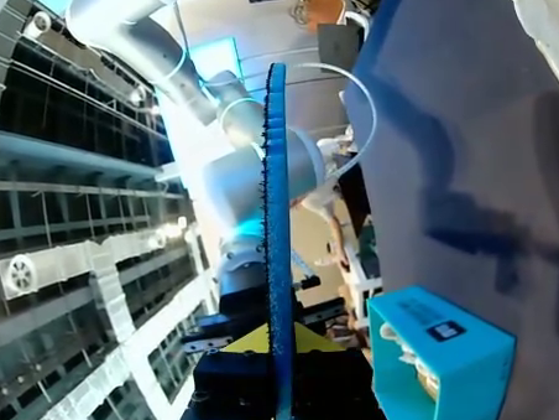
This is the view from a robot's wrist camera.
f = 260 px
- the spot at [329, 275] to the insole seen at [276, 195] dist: 2.3 m
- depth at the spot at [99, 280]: 4.2 m
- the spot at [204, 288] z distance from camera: 7.1 m
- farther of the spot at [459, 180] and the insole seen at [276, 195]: The spot at [459, 180]
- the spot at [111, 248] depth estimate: 4.6 m
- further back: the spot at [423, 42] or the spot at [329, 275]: The spot at [329, 275]
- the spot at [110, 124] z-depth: 5.3 m
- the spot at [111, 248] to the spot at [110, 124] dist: 3.1 m
